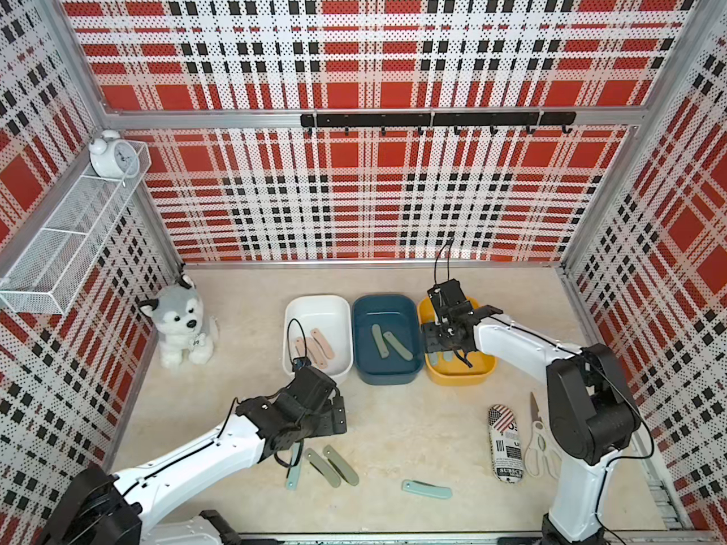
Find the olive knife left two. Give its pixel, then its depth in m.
(351, 478), 0.845 m
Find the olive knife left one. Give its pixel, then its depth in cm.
(330, 475), 85.2 cm
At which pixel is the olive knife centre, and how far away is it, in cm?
(376, 331), 107.6 cm
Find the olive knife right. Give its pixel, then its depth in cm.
(407, 354), 103.0 cm
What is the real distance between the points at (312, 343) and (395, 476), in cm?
37.6
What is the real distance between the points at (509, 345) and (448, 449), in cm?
36.4
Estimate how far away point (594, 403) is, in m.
0.52
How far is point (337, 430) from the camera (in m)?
0.77
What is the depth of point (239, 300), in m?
1.17
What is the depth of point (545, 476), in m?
0.84
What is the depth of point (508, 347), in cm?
63.4
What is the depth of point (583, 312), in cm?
118.5
